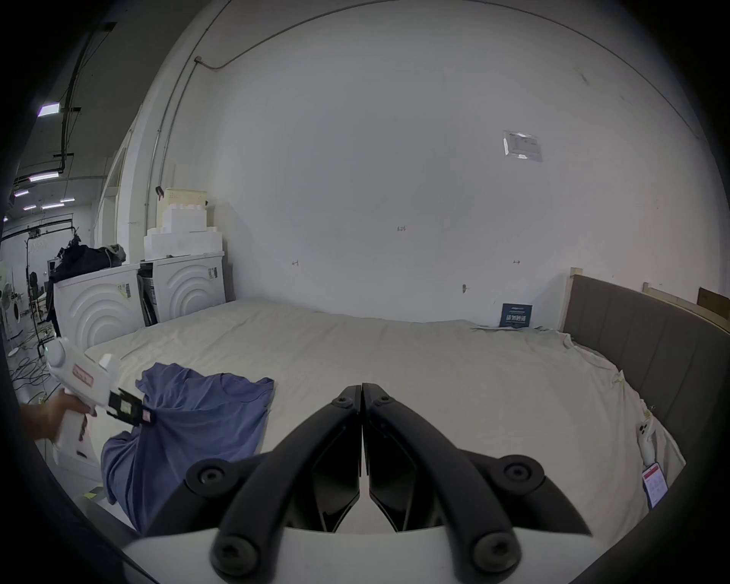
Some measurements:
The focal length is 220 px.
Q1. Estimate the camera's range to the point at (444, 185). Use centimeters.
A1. 94 centimeters.

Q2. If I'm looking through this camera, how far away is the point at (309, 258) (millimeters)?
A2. 1244 millimeters.

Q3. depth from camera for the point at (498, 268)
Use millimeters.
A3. 945 millimeters.

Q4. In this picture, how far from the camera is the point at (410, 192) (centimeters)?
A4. 100 centimeters.

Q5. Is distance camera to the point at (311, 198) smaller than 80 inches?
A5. Yes.

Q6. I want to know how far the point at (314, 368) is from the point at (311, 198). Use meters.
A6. 0.97 meters.

